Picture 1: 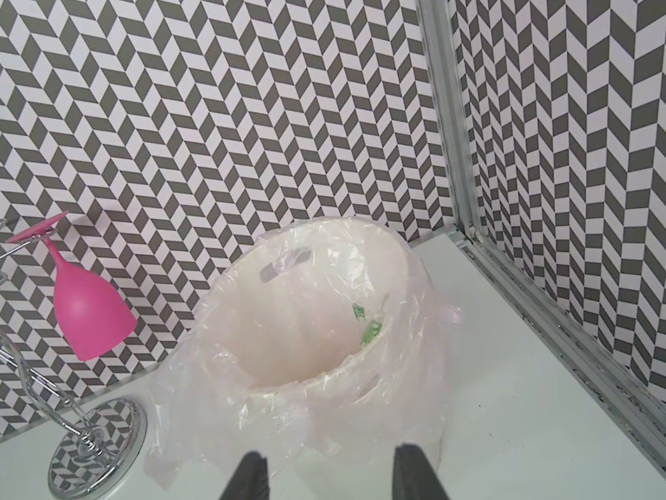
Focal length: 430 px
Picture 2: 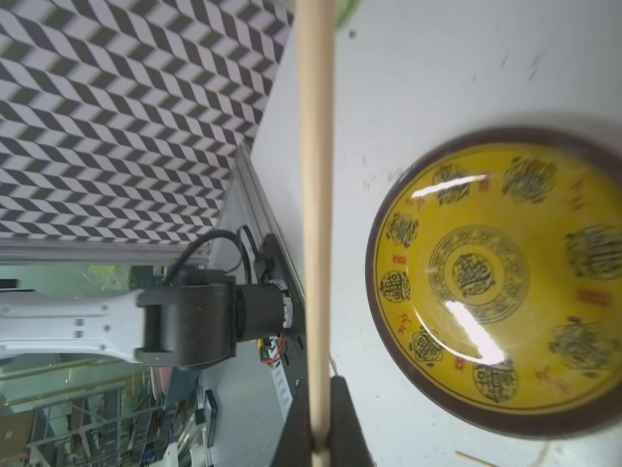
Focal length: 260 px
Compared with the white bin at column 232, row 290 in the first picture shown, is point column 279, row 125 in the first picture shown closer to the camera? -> No
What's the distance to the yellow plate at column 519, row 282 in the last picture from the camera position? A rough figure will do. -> 14 centimetres
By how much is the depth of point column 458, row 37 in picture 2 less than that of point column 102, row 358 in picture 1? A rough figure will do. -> 52 centimetres
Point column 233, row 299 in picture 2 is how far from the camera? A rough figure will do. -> 26 centimetres
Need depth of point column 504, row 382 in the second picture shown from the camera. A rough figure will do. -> 14 centimetres
